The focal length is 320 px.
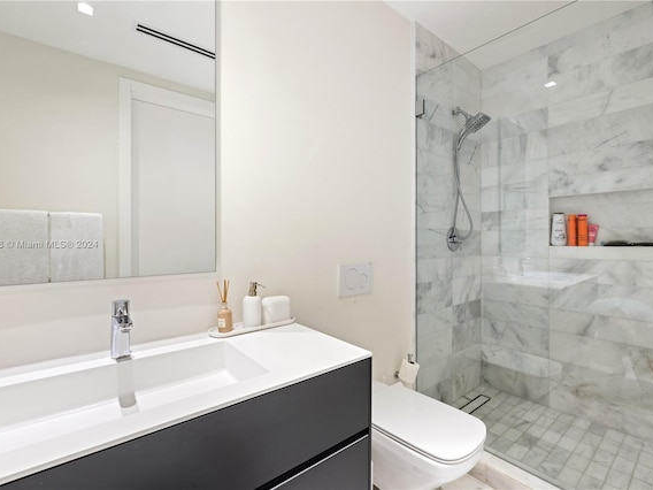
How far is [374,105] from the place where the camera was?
1643 mm

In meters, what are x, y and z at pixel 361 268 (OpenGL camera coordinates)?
(0.17, -0.11, -1.57)

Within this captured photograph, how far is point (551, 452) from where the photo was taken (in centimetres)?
160

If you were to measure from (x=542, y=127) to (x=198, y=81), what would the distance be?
178cm

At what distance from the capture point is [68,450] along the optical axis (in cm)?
49

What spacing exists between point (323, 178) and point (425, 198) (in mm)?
756

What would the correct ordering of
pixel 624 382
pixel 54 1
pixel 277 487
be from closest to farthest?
pixel 277 487 → pixel 54 1 → pixel 624 382

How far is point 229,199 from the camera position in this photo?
1164 millimetres

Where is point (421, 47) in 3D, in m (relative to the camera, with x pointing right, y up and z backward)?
(0.54, 1.13, -1.88)

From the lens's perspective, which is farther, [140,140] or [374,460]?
[374,460]

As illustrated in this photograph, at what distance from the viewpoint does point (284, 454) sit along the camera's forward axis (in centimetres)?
72

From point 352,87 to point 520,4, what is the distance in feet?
3.33

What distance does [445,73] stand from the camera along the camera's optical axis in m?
1.96

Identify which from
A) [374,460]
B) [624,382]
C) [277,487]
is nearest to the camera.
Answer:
[277,487]

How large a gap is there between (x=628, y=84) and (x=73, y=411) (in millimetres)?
2473

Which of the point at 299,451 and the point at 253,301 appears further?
the point at 253,301

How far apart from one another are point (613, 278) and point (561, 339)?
397 mm

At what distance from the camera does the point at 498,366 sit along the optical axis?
1.93m

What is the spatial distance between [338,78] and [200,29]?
62cm

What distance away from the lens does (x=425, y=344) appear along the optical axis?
190 cm

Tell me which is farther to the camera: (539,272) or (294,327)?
(539,272)

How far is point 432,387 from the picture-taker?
191 centimetres

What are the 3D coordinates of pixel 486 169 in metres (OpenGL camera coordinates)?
(0.95, 0.45, -1.95)
